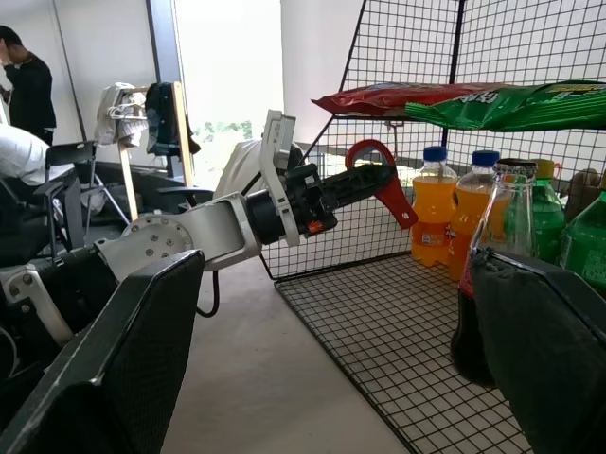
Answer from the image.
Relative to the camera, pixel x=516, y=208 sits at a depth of 26.7 centimetres.
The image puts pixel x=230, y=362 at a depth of 33.4 centimetres.
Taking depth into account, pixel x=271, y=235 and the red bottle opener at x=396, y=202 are 13.3 centimetres apart.
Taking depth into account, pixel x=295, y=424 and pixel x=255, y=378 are 5.8 centimetres apart.
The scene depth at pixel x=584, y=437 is 6.1 centimetres.
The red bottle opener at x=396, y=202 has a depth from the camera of 37.4 centimetres.
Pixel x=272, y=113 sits 31.9 centimetres from the camera.
